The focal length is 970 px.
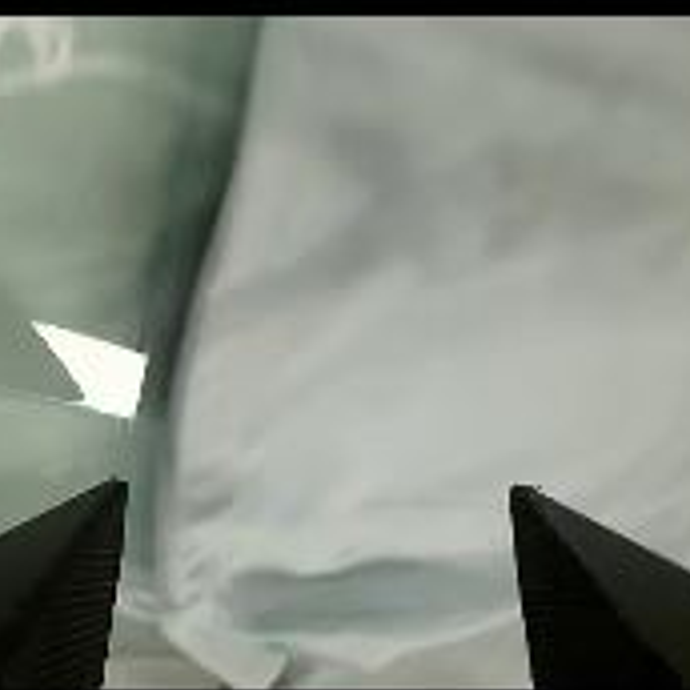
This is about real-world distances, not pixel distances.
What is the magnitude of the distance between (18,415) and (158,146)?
0.059m

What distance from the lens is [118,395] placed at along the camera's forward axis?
0.604 feet

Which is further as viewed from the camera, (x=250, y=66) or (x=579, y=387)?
(x=579, y=387)

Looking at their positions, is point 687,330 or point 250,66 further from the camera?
point 687,330

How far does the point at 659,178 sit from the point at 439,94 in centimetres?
6.6

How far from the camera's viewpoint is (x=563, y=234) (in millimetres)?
210

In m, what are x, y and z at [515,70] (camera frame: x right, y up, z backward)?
(0.031, 0.050, -0.177)

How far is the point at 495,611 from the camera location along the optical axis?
313 millimetres

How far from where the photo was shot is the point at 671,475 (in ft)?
1.005

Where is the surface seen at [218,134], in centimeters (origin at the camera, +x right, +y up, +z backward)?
(-2.1, 3.4, -15.8)

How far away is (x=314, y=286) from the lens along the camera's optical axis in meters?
0.188

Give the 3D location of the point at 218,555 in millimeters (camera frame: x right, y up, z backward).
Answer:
(-30, -50, -229)

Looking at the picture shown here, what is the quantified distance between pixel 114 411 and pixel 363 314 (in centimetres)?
5.3

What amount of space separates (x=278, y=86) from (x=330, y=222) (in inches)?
1.20

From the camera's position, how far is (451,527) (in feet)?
0.878

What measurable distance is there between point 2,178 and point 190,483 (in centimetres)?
8.5

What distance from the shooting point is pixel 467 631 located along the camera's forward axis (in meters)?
0.315

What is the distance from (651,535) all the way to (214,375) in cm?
19.9

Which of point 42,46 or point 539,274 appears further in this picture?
point 539,274

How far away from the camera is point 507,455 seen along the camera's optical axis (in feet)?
0.840

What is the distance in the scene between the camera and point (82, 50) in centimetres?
14.1
